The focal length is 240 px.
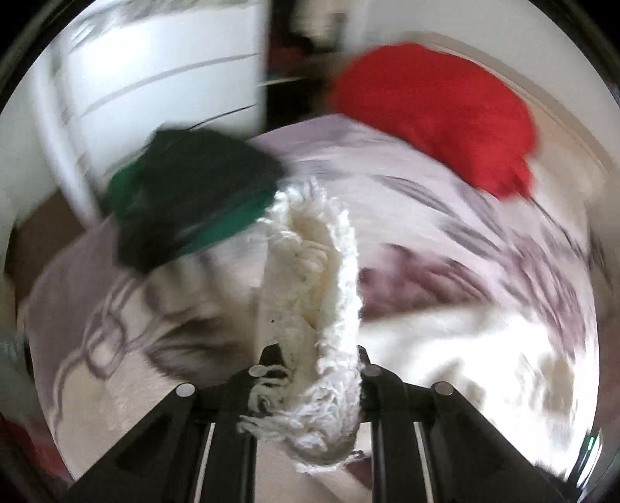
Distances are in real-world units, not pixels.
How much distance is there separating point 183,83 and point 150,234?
0.840 m

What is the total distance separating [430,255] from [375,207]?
155mm

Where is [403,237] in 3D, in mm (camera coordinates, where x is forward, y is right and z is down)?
(444, 178, -49)

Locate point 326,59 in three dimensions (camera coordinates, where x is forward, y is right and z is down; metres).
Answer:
(1.271, 0.100, -1.503)

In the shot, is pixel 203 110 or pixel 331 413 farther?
pixel 203 110

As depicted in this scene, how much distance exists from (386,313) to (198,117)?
110.1 centimetres

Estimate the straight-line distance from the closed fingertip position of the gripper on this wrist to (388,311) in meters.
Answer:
0.249

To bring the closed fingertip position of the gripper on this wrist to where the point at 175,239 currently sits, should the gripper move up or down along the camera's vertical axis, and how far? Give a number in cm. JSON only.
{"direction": "up", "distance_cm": 6.6}

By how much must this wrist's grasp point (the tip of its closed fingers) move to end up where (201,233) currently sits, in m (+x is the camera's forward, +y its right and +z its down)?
(0.164, -0.150, -0.074)

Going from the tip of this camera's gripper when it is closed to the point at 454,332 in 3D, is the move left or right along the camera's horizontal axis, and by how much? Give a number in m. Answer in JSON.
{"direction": "right", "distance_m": 0.209}

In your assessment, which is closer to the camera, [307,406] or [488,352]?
[307,406]

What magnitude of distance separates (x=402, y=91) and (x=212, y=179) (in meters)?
0.810

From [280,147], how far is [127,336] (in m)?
0.572

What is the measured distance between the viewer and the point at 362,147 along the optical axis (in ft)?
2.149

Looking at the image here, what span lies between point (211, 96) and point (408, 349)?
46.78 inches

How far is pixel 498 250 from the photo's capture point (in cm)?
48.6

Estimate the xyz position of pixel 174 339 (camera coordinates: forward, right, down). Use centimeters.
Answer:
(27.2, -18.9, 10.6)

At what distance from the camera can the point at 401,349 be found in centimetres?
27.1

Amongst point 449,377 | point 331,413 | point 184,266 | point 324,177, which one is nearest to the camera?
point 331,413

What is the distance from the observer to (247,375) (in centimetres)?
8.1

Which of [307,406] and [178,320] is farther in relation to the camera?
[178,320]

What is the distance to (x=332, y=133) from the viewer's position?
2.257 feet

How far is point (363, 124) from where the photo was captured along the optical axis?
0.786 metres

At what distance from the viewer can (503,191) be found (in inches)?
25.75

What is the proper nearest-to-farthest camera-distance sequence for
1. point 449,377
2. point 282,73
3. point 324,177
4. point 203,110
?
point 449,377 < point 324,177 < point 203,110 < point 282,73

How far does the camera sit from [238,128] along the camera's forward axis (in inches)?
42.19

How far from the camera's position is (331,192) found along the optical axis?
0.495m
